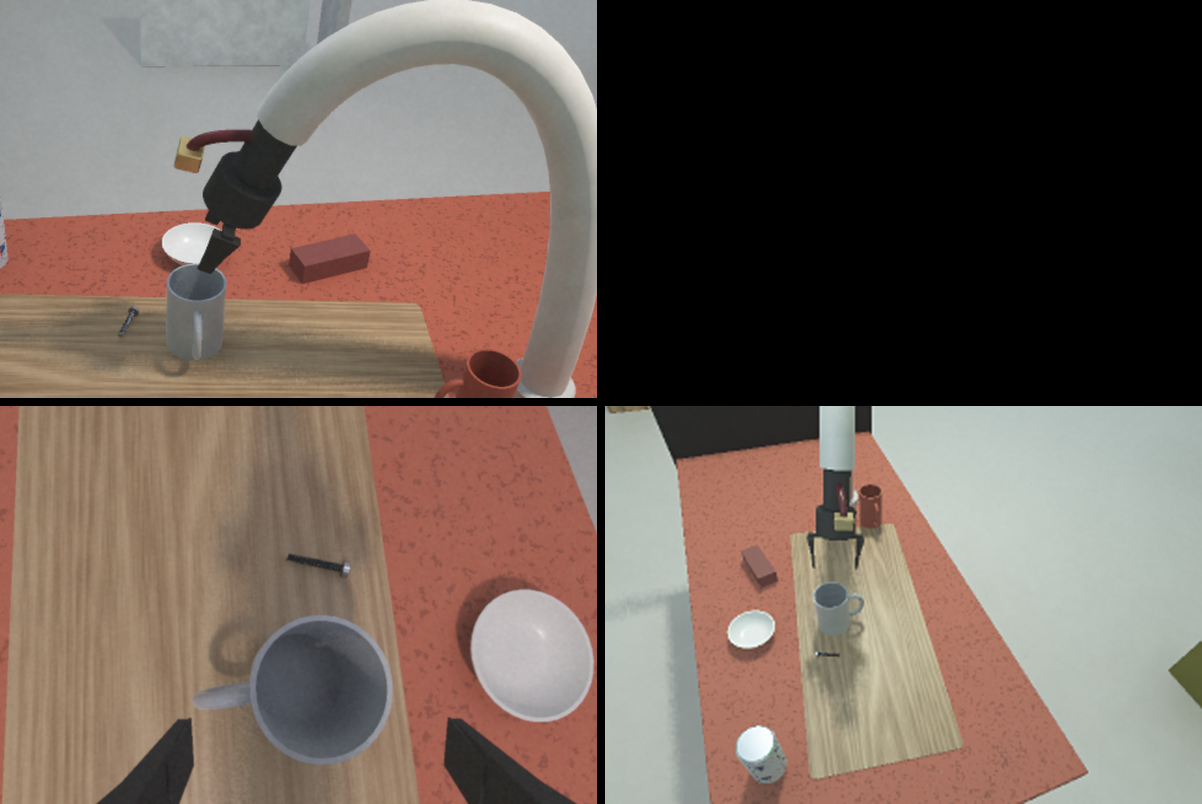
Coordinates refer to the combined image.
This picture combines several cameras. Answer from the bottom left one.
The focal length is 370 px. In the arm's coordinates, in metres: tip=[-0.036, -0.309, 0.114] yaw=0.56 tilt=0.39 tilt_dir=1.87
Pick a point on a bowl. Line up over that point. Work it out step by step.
Bowl: at (532, 655)
Spot straight below the gripper: (278, 695)
Offset right in the image ≈ 0.223 m
Offset up in the image ≈ 0.030 m
Image right, in the arm's axes = (cos(yaw), sin(yaw)) = (cos(0.56), sin(0.56)) = (0.847, 0.531)
Image up, in the arm's axes = (-sin(yaw), cos(yaw)) = (-0.531, 0.847)
Move = offset right × image right + offset up × image up = 0.223 × (0.847, 0.531) + 0.030 × (-0.531, 0.847) = (0.173, 0.144) m
New position = tip + move = (-0.036, -0.309) + (0.173, 0.144) = (0.137, -0.165) m
Length of the move = √(0.173² + 0.144²) = 0.225 m
Lined up to begin with (within 0.02 m)? 0.225 ≥ 0.02, so no
